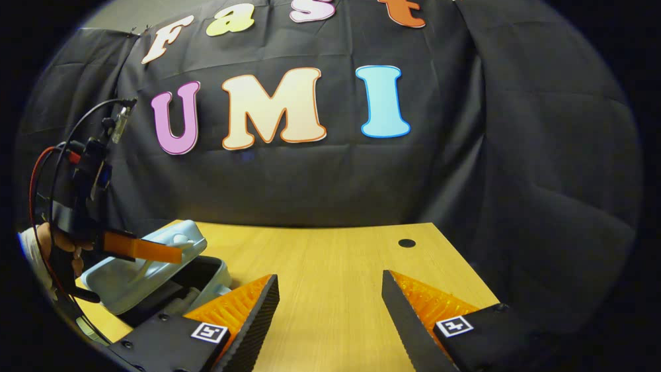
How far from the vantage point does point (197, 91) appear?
0.598 meters

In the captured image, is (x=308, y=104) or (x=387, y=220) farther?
(x=387, y=220)

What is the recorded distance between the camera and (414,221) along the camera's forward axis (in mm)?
782

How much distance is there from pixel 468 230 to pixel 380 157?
0.583m

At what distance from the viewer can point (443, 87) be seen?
63.5 cm

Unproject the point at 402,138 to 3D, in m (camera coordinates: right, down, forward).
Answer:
(0.252, -0.189, 0.681)

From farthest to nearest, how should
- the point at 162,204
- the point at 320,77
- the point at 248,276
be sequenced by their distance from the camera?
the point at 162,204
the point at 320,77
the point at 248,276

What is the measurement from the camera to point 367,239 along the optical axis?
678 millimetres

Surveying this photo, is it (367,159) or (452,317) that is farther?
(367,159)

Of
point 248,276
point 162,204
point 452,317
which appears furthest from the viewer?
point 162,204

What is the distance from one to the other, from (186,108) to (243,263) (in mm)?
668

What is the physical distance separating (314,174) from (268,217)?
269 millimetres

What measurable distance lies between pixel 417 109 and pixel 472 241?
716 millimetres

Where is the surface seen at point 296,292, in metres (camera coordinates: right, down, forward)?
(-0.080, 0.285, 0.433)

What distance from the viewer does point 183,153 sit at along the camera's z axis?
0.674 meters

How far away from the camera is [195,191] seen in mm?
738

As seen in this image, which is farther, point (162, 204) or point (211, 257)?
point (162, 204)

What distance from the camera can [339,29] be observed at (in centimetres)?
59.9

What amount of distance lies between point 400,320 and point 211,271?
49.0 cm

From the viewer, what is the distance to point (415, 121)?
667 mm

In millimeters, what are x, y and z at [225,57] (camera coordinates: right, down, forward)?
(-414, -576, 596)

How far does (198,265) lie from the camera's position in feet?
1.361

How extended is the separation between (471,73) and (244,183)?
1073mm
